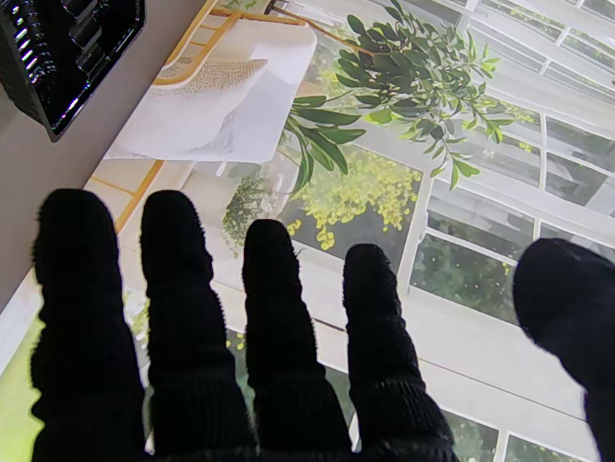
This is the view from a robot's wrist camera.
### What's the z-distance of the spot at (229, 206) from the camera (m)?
About 0.519 m.

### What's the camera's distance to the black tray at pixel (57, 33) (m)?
Its depth is about 0.268 m.

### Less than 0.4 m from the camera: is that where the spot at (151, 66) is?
no

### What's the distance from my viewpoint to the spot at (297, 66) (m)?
Estimated at 0.608 m.

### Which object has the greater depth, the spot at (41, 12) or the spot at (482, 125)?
I think the spot at (482, 125).

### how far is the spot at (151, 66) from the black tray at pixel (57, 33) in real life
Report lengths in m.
Estimated: 0.273 m.

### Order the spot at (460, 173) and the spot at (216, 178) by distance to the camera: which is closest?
The spot at (216, 178) is nearer.

